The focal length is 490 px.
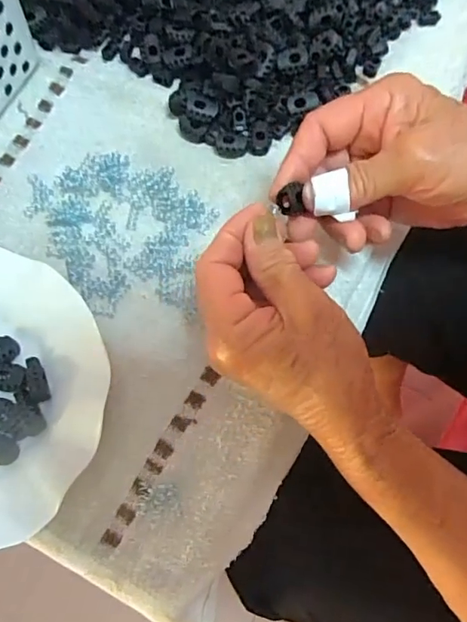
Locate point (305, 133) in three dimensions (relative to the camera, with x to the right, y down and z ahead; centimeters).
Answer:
(3.9, -9.4, 28.0)

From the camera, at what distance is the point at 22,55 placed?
1.242 ft

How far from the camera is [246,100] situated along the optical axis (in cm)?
36.3

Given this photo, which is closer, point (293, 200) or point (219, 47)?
point (293, 200)

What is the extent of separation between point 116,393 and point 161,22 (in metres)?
0.272

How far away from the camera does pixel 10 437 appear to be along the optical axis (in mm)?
289

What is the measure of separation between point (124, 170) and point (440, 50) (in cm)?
25.7

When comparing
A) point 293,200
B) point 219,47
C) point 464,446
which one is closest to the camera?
point 293,200

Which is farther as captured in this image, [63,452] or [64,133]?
[64,133]

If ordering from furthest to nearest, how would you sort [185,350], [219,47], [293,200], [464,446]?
[464,446], [219,47], [185,350], [293,200]

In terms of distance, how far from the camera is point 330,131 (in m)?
0.281

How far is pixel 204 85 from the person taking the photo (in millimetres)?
377

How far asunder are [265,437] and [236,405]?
27mm

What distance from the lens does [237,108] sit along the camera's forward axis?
365 millimetres

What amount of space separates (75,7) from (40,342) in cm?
25.4

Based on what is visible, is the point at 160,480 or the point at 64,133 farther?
the point at 64,133

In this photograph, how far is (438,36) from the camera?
0.402 meters

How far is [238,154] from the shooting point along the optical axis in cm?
36.5

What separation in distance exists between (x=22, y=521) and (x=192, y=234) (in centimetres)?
20.5

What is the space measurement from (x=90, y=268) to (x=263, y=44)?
0.196 m

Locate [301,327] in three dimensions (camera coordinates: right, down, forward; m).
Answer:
(0.033, 0.009, 0.237)

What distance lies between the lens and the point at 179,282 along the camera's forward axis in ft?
1.084

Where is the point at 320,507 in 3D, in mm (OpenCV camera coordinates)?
(64, 146, 346)
